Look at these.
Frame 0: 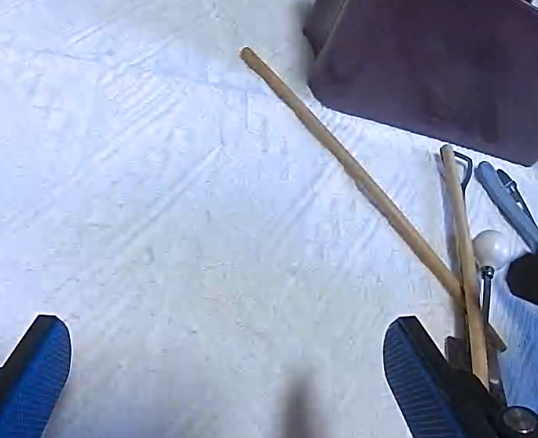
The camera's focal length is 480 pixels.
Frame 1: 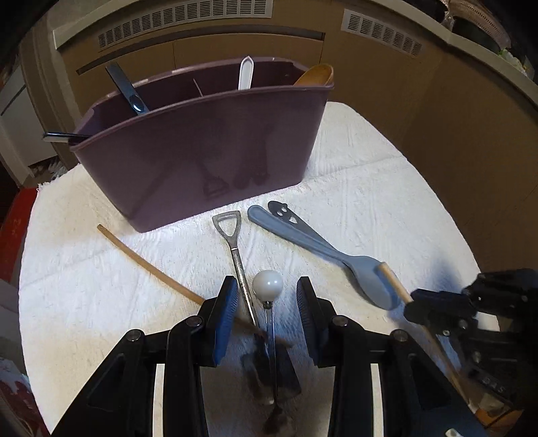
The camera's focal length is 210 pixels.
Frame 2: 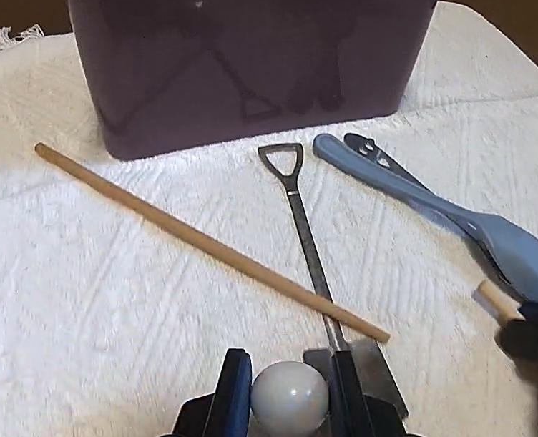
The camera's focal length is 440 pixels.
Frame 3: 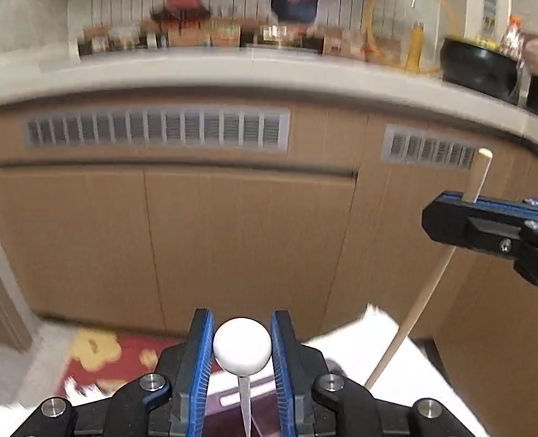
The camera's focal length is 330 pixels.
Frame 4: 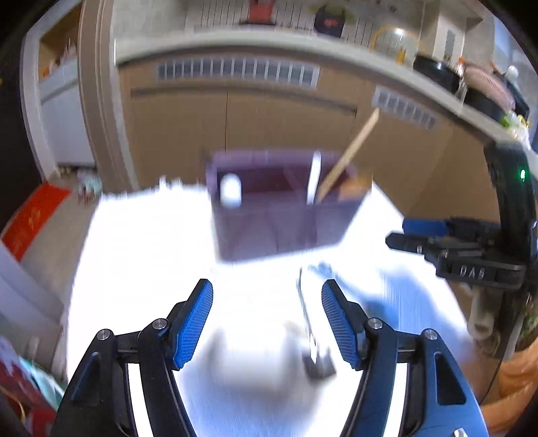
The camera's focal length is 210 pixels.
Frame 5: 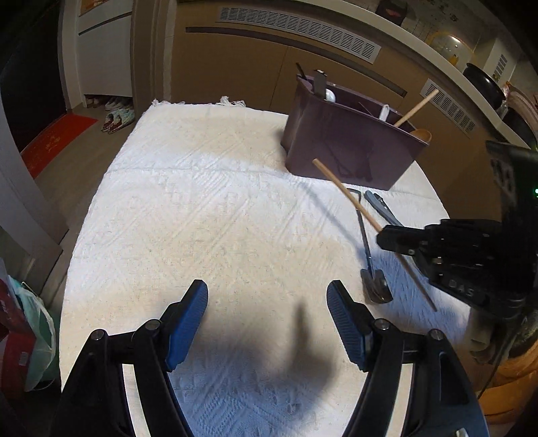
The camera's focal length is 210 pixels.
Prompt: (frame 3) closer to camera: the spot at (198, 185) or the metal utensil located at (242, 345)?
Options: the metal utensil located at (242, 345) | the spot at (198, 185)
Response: the metal utensil located at (242, 345)

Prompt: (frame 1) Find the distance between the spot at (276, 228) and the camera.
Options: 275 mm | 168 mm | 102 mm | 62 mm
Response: 168 mm

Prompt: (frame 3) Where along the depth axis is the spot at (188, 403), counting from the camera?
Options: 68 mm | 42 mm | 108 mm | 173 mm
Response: 68 mm

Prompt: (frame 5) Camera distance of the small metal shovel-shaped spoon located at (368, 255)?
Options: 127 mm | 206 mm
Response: 206 mm

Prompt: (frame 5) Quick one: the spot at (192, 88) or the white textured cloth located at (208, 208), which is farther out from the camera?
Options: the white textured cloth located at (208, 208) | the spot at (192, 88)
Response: the spot at (192, 88)

